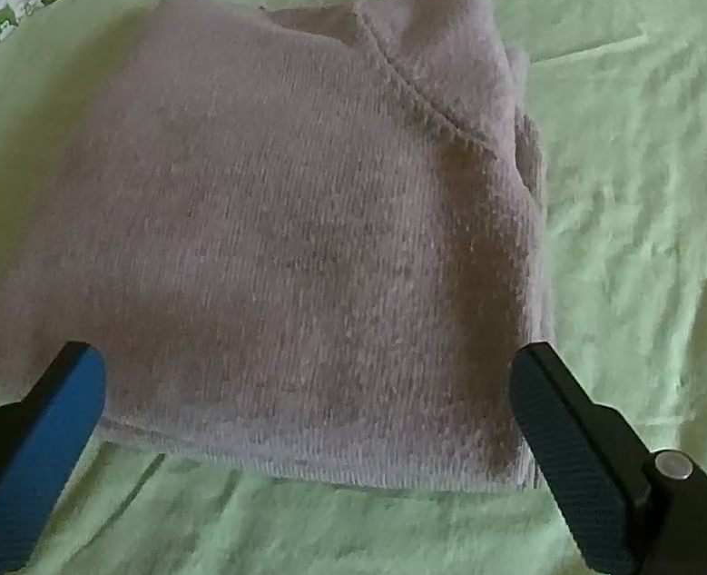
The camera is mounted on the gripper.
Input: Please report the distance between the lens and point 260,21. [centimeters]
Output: 27cm
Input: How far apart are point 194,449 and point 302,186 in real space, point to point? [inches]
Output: 4in
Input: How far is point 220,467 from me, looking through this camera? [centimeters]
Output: 19cm
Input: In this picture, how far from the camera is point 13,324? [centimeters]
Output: 19cm
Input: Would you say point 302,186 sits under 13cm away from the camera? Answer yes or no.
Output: no
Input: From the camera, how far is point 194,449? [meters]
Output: 0.18m
